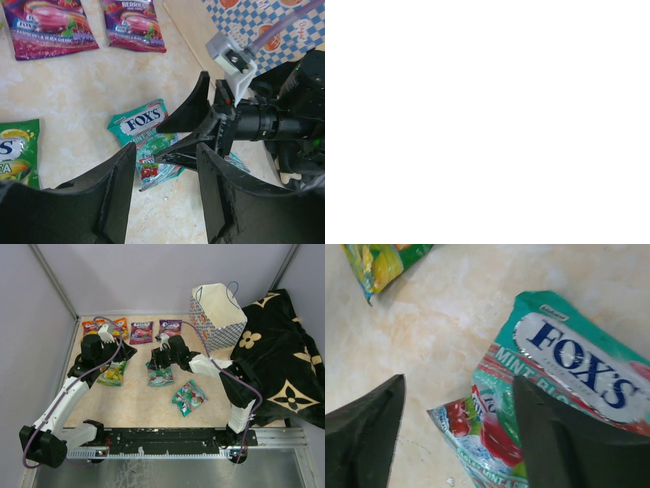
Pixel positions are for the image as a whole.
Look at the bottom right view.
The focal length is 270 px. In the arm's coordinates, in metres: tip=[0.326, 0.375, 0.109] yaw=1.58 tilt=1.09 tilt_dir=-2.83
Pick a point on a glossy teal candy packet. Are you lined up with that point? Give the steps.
Glossy teal candy packet: pixel (578, 370)
Where the gripper would land if lowered straight down: (500, 379)
Offset right in the image ≈ 0.054 m
Offset up in the image ≈ 0.007 m
Image right, in the arm's axes = (cos(yaw), sin(yaw)) = (cos(1.58), sin(1.58)) = (-0.009, 1.000)
Image up, in the arm's axes = (-sin(yaw), cos(yaw)) = (-1.000, -0.009)
Move = offset right × image right + offset up × image up = 0.054 × (-0.009, 1.000) + 0.007 × (-1.000, -0.009) = (-0.007, 0.054) m
New position = tip + move = (0.326, 0.375) + (-0.007, 0.054) = (0.319, 0.429) m
Length of the move = √((-0.007)² + 0.054²) = 0.054 m
Lined up (within 0.02 m)? 0.054 ≥ 0.02, so no
